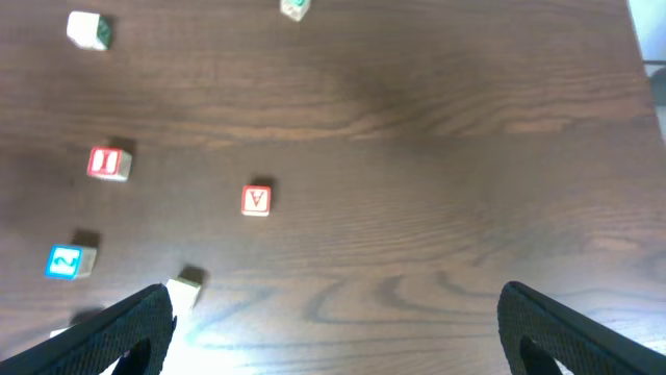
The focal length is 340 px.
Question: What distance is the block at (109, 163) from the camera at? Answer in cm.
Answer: 36.8 centimeters

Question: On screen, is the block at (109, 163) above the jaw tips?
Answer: yes

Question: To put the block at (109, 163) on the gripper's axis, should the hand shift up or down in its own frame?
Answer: down

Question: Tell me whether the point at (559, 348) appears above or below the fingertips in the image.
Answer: below

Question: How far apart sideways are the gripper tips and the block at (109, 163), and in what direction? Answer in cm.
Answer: left 24.4 centimeters

